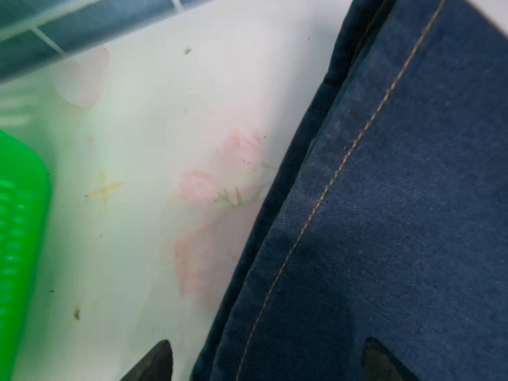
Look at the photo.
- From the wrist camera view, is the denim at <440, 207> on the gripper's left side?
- No
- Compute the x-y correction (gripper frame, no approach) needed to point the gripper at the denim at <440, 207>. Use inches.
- Move the gripper 3.0 inches right and 1.9 inches up.
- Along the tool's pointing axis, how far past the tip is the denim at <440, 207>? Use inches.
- Close to 1.0 inches.
